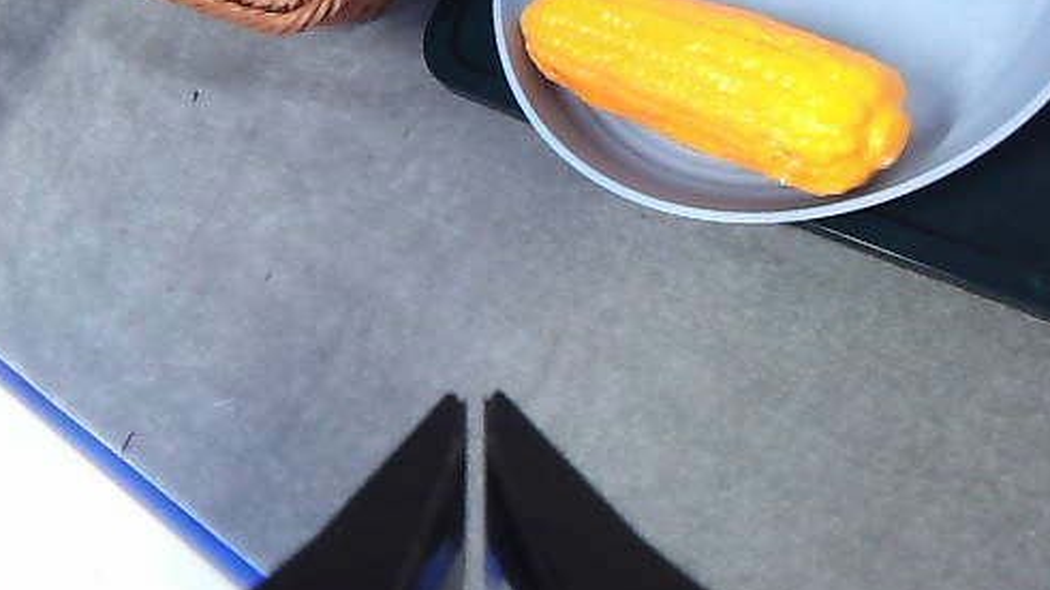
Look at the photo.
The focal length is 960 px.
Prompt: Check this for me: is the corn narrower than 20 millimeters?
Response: no

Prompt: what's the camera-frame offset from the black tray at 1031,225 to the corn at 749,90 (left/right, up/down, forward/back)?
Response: 79 millimeters to the left, 39 millimeters up and 5 millimeters forward

